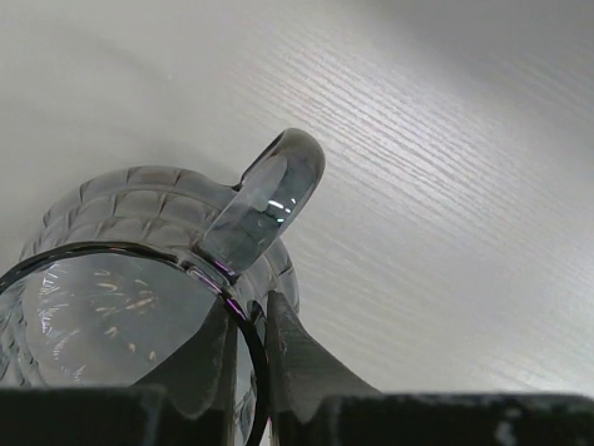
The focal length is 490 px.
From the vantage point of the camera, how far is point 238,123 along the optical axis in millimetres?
218

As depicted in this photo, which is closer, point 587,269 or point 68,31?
point 68,31

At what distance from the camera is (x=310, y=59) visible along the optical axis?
0.22 meters

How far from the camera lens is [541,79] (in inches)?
9.59

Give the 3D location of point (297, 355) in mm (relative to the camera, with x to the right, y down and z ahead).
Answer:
(0, 26, 95)

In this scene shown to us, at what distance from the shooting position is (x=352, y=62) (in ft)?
0.74

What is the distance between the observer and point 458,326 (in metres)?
0.24

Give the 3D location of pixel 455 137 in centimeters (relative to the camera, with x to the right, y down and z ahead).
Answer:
(7.4, -4.0, 23.7)

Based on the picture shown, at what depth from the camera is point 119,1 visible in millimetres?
205

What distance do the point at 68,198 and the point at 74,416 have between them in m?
0.19

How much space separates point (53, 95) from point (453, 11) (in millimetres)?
182

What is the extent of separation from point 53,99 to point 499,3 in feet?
0.68

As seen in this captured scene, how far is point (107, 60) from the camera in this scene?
20.6 centimetres

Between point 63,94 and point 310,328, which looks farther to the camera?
point 310,328

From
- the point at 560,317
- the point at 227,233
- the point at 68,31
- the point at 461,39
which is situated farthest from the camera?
the point at 560,317

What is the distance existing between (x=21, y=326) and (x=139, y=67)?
0.389ft

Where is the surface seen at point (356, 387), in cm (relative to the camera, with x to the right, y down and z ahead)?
(0.9, 2.6, 7.8)

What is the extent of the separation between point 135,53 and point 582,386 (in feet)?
0.90

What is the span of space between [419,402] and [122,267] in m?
0.13

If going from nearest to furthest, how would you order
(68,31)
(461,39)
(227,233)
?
(227,233) < (68,31) < (461,39)

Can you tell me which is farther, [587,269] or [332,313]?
[587,269]

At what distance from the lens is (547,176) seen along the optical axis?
9.75 inches

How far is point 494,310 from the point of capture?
0.25m
